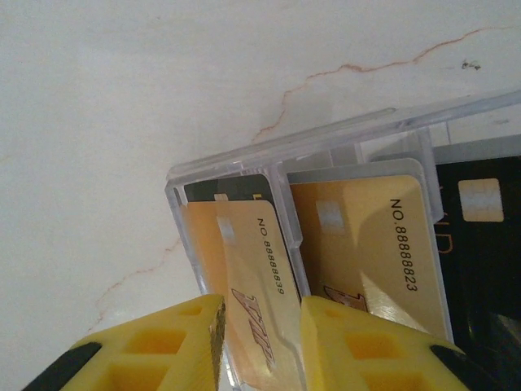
[request] Would pushing the tan rectangular credit card @ x=371, y=261 away from the black credit card @ x=478, y=232 send it rightward in this image?
[reply] No
[request] To tow the black credit card @ x=478, y=232 closer to the centre of the photo, which side of it should the rope be tied to, right or left?
[reply] Left
